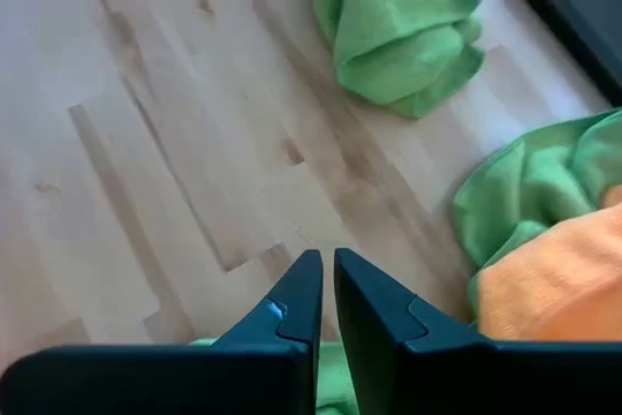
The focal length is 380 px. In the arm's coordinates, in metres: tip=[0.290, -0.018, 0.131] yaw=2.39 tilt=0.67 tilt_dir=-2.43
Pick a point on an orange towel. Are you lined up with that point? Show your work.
Orange towel: pixel (576, 287)
Spot straight below the gripper: (297, 298)
Gap right in the picture: about 0.148 m
Gap up in the picture: about 0.003 m
Picture right, in the arm's axes = (cos(yaw), sin(yaw)) = (cos(2.39), sin(2.39)) = (-0.731, 0.683)
Picture up, in the arm's axes = (-sin(yaw), cos(yaw)) = (-0.683, -0.731)
Move = gap right * picture right + gap up * picture up = 0.148 * (-0.731, 0.683) + 0.003 * (-0.683, -0.731) = (-0.110, 0.099) m
New position = tip + move = (0.290, -0.018) + (-0.110, 0.099) = (0.180, 0.081) m
Length of the move = sqrt((-0.110)^2 + 0.099^2) = 0.148 m
Lined up (within 0.02 m)? 0.148 >= 0.02, so no
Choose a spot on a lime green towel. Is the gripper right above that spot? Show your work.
Lime green towel: pixel (336, 393)
Spot straight below the gripper: (297, 298)
Gap right in the picture: about 0.019 m
Gap up in the picture: about -0.052 m
Picture right, in the arm's axes = (cos(yaw), sin(yaw)) = (cos(2.39), sin(2.39)) = (-0.731, 0.683)
Picture up, in the arm's axes = (-sin(yaw), cos(yaw)) = (-0.683, -0.731)
Move = gap right * picture right + gap up * picture up = 0.019 * (-0.731, 0.683) + (-0.052) * (-0.683, -0.731) = (0.022, 0.051) m
New position = tip + move = (0.290, -0.018) + (0.022, 0.051) = (0.312, 0.033) m
Length of the move = sqrt(0.022^2 + 0.051^2) = 0.056 m
Lined up (within 0.02 m)? 0.056 >= 0.02, so no
